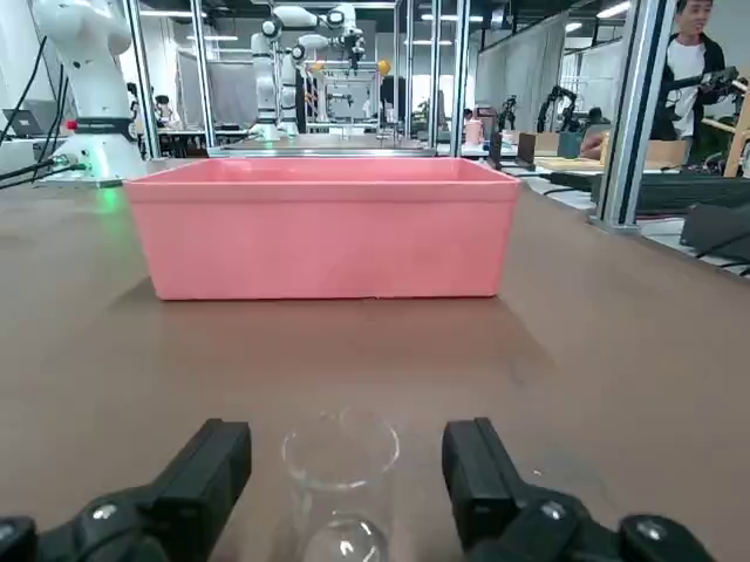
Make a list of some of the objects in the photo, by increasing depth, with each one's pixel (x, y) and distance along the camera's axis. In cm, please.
1. pink rectangular plastic box: [306, 227]; 36.5 cm
2. pink bottle: [474, 129]; 270.0 cm
3. black laptop: [25, 124]; 350.9 cm

